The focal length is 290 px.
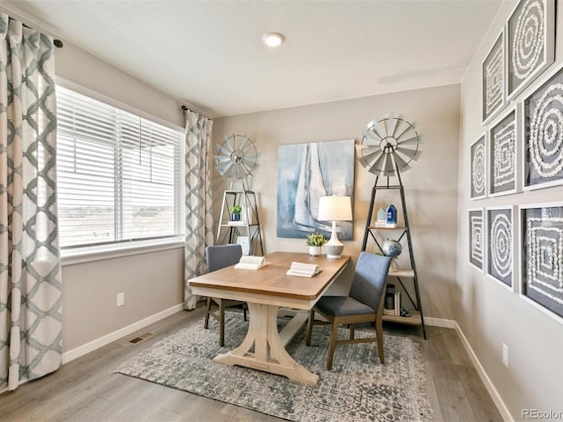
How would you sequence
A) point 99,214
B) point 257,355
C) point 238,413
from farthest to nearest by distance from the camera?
point 99,214 → point 257,355 → point 238,413

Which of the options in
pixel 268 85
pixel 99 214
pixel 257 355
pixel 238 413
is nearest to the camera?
pixel 238 413

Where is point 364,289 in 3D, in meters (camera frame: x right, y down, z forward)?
(0.71, 0.69, 2.57)

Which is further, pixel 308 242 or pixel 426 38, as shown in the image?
pixel 308 242

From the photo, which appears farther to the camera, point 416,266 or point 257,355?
point 416,266

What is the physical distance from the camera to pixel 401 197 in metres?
3.08

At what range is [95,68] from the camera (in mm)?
2558

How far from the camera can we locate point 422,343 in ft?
9.22

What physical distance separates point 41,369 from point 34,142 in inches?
65.3

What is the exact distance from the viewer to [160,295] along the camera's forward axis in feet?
10.8

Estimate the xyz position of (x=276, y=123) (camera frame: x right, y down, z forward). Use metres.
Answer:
(-0.08, -1.18, 3.91)

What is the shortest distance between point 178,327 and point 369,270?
2045mm

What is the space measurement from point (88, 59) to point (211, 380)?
2.87 meters

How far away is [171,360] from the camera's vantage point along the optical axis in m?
2.35

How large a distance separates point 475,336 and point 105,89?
390 centimetres

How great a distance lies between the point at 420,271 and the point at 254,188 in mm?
2268

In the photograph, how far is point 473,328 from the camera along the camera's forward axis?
253 centimetres

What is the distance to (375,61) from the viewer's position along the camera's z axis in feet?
8.88

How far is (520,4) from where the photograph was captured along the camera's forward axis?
1.70 meters

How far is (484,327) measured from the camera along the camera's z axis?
225 cm

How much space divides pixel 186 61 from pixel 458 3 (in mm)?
2157

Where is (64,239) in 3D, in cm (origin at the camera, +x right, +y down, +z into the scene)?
(-182, 24, 236)

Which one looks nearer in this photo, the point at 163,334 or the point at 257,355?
the point at 257,355
